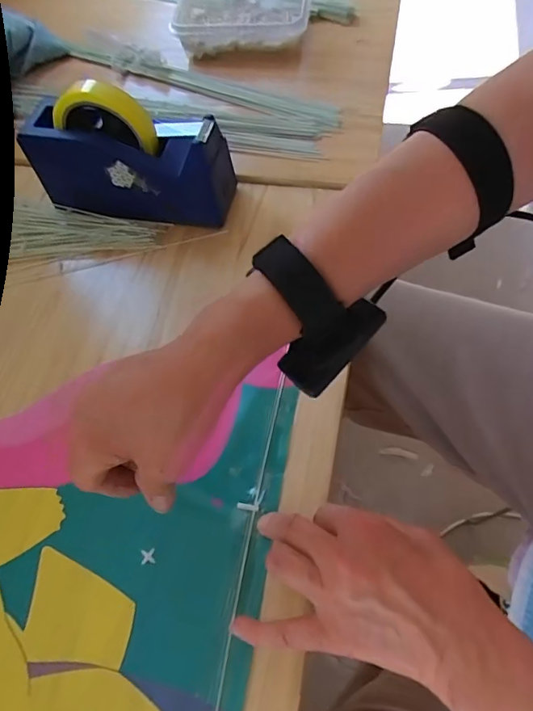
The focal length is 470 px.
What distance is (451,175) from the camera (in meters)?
0.239

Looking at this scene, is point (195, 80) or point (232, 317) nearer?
point (232, 317)

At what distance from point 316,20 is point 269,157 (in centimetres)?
28.8

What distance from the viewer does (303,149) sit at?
21.71 inches

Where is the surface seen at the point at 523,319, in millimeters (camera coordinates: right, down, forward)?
(235, -33, 433)

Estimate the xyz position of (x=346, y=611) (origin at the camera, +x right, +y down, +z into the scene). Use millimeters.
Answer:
(46, 146, 271)

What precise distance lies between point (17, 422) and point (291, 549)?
0.276m

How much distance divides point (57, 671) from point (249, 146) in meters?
0.535

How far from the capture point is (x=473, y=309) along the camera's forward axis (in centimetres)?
44.5

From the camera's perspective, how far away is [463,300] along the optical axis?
0.449 metres

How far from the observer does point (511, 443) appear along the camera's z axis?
0.382m

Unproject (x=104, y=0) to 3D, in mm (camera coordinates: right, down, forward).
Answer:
(-265, -580, 776)

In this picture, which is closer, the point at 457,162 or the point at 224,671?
the point at 457,162

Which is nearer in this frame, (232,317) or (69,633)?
(232,317)

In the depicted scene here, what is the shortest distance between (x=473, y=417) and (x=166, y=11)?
731mm

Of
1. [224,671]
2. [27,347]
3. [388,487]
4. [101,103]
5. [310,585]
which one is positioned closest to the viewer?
[310,585]

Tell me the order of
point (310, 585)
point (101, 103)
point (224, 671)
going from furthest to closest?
1. point (101, 103)
2. point (224, 671)
3. point (310, 585)

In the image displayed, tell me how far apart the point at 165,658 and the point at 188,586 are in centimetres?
4.6

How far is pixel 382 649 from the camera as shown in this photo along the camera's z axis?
0.867 ft

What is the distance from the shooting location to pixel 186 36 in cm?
62.4

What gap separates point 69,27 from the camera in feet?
2.584

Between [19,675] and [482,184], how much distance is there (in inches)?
16.95

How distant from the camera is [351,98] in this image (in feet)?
1.902
